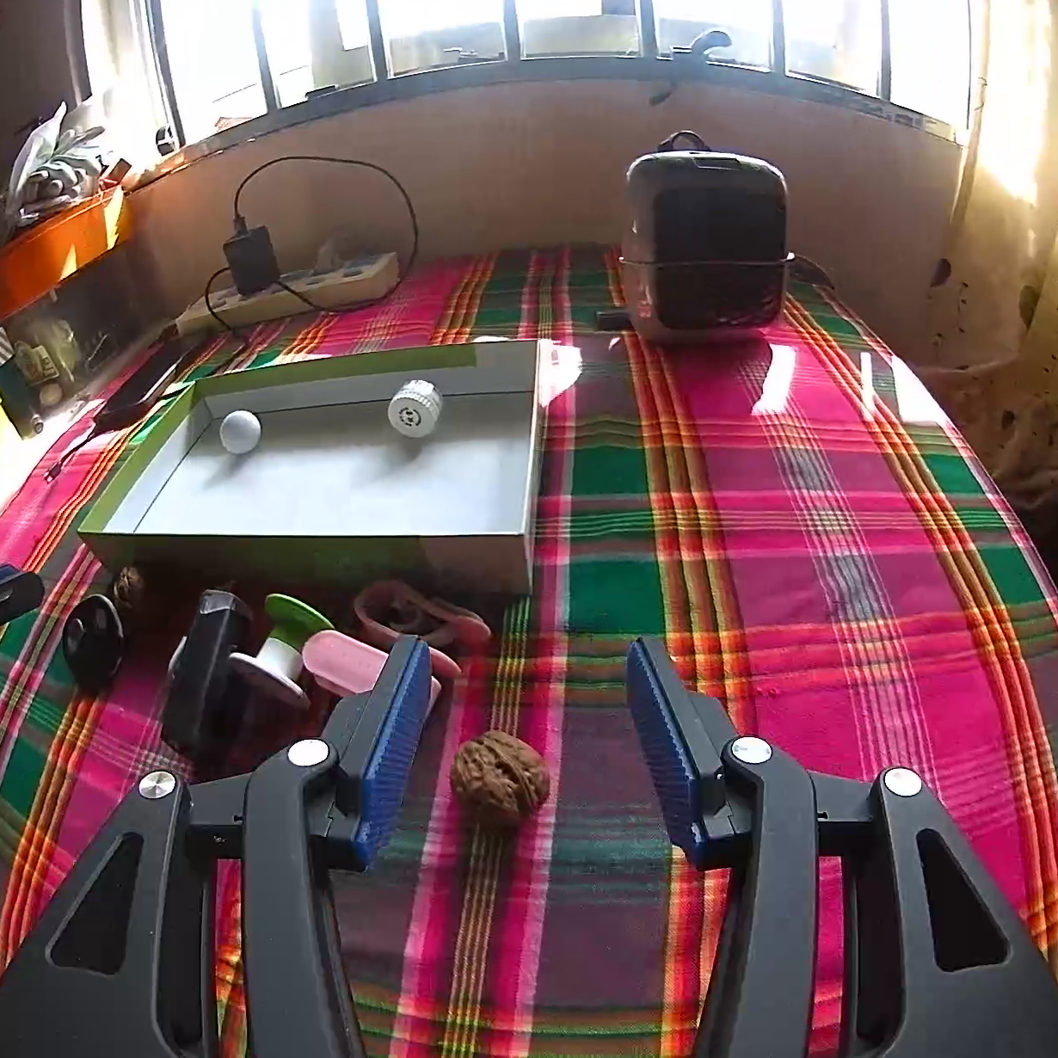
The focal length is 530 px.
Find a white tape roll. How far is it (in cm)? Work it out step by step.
Location: (414, 407)
Opposite edges: (407, 437), (422, 380)
Size in pixels = √((422 - 407)² + (437 - 380)²) = 59 px
Physical size ≈ 3.2 cm
Distance from the camera = focal length × physical size / size in pixels = 530 × 3.2 / 59 = 28.7 cm
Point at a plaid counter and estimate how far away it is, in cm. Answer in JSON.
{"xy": [786, 543], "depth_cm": 21.2}
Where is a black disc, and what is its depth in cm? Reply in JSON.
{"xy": [94, 637], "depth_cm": 18.4}
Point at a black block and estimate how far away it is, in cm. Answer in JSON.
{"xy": [207, 672], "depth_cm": 16.3}
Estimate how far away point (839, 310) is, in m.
0.39
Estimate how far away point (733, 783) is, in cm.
7.2
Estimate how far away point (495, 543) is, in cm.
18.5
